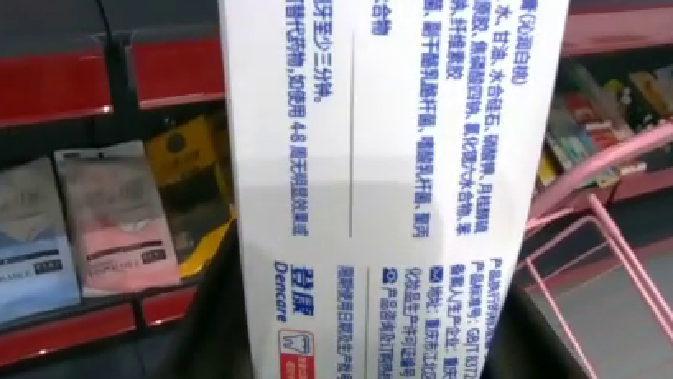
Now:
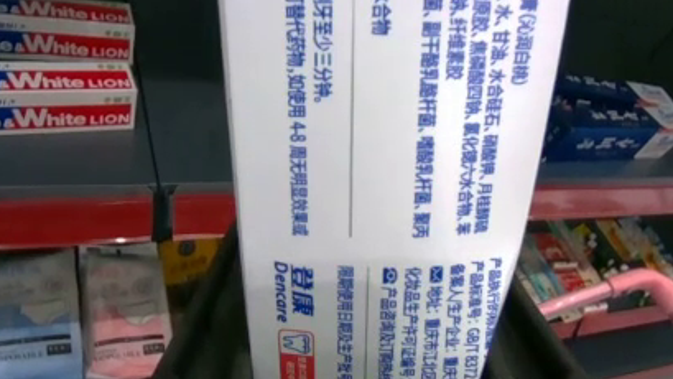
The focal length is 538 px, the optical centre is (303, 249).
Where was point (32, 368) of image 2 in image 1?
[21, 289]
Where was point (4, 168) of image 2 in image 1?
out of view
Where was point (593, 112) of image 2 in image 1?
out of view
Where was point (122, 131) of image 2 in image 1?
out of view
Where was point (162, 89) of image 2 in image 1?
out of view
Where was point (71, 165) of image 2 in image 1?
out of view
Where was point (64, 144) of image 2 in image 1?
out of view
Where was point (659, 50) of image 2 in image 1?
out of view
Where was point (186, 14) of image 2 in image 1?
out of view
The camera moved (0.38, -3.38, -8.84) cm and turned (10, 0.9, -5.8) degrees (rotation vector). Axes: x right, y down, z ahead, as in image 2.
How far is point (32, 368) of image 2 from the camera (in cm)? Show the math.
In image 1: (21, 289)
Lens distortion: small
Corrected for the turn = (21, 289) rotated by (-10, -0.9, 5.8) degrees = (-4, 356)
Parallax in x = -4 - 32 = -36 px
Pixels from centre = -4 - 303 = -307 px
Depth = (focal length · move right - pixels from centre · move ahead) / parallax = (538 · 0.38 - (-307) · (-8.84)) / (-36) = (204.44 - 2713.88) / (-36) = -2509.44 / (-36) = 69.7 cm
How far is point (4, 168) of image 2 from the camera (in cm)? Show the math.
In image 1: out of view, so can't triangulate
Estimated depth ≈ 39.6 cm
